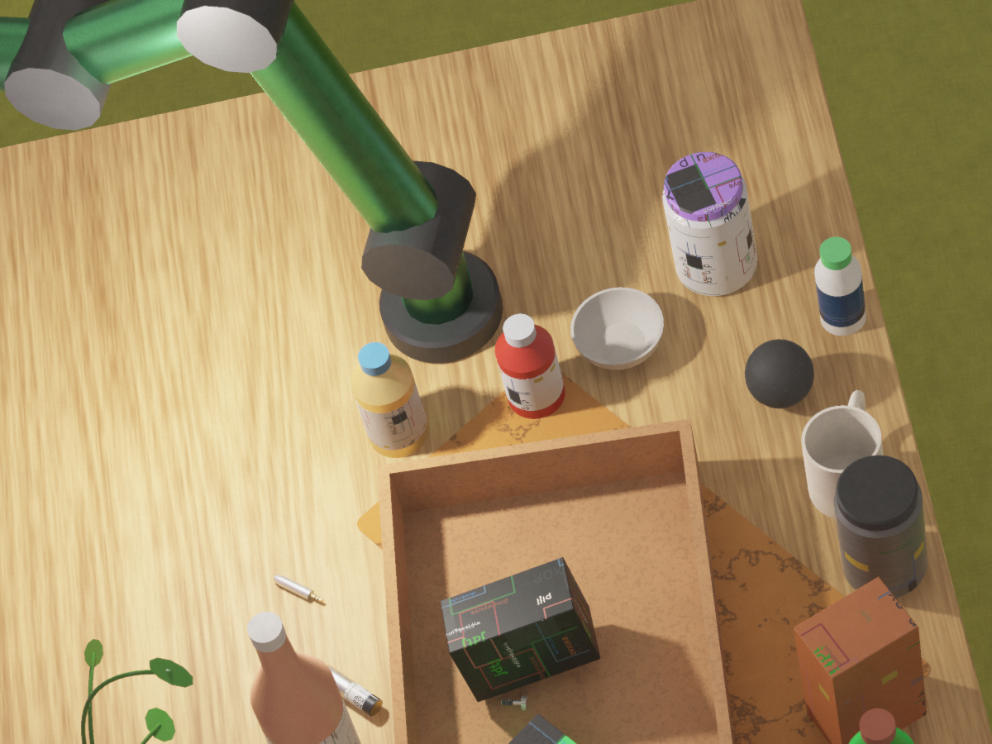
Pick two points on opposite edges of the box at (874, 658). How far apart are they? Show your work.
Real span ≈ 10.8 cm
Edges: (800, 670), (920, 651)
Span in pixels = sqrt((920 - 800)^2 + (670 - 651)^2) = 121 px
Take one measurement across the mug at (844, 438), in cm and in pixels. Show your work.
Real span ≈ 9.0 cm
Edges: (808, 488), (865, 411)
Span in pixels = sqrt((865 - 808)^2 + (488 - 411)^2) = 96 px
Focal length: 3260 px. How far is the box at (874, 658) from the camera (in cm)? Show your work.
Depth = focal length * real span / span in pixels = 3260 * 10.8 / 121 = 291.0 cm
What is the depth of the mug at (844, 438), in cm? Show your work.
Depth = focal length * real span / span in pixels = 3260 * 9.0 / 96 = 305.6 cm
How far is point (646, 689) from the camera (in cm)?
299.5
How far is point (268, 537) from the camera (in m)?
3.155
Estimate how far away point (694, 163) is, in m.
3.151
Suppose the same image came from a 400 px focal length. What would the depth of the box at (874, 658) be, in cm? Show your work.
Depth = focal length * real span / span in pixels = 400 * 10.8 / 121 = 35.7 cm
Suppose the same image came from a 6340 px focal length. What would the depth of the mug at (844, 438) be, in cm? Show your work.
Depth = focal length * real span / span in pixels = 6340 * 9.0 / 96 = 594.4 cm
